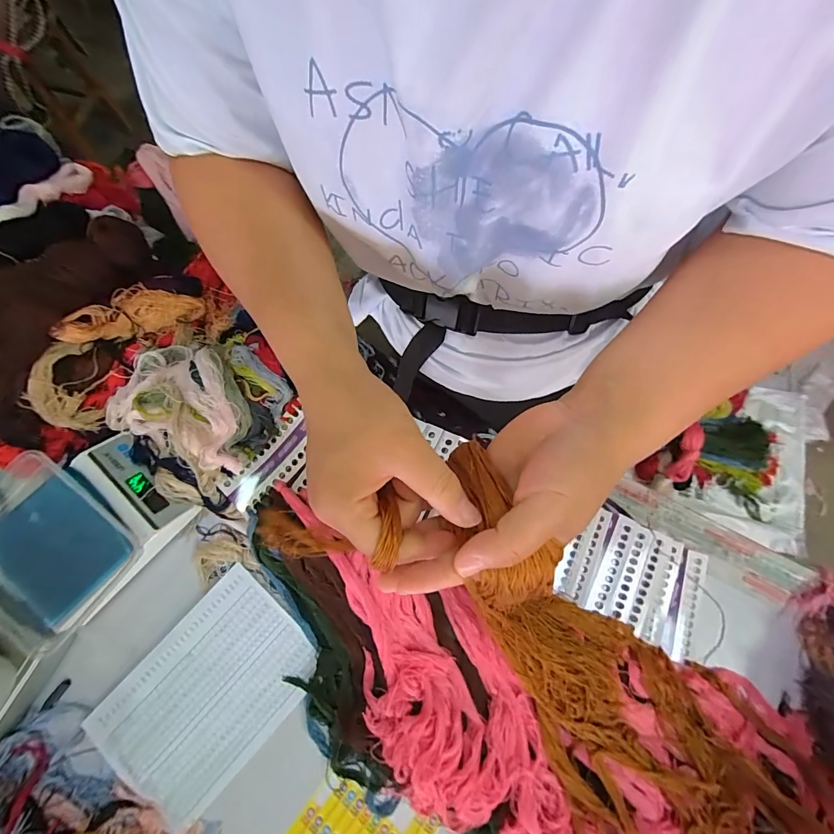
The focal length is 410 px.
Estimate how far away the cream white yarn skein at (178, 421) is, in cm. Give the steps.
Endpoints: (126, 384), (244, 467)
Real span ≈ 22.9 cm
Span in pixels = sqrt((244 - 126)^2 + (467 - 384)^2) = 144 px
Distance from the camera = focal length * real span / span in pixels = 410 * 22.9 / 144 = 65.2 cm
